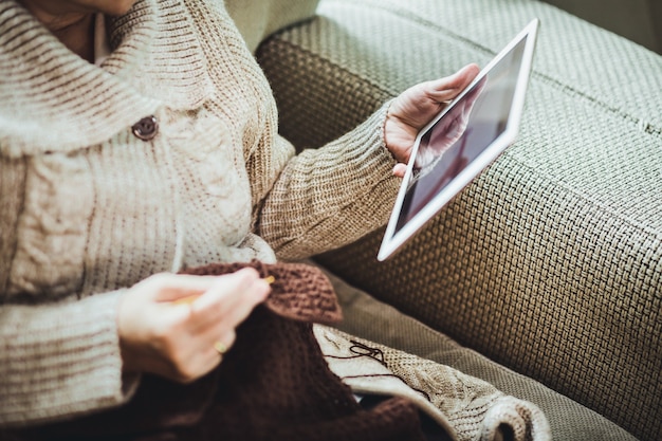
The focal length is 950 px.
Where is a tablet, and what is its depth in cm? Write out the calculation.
Location: (462, 140)
Opposite edges: (378, 258), (538, 21)
Span in pixels = √((538 - 378)² + (258 - 21)²) = 286 px
Real span ≈ 27.0 cm
Distance from the camera = focal length · real span / span in pixels = 950 · 27.0 / 286 = 89.7 cm
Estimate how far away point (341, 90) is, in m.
1.20
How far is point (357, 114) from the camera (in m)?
1.19
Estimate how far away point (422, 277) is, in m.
1.17
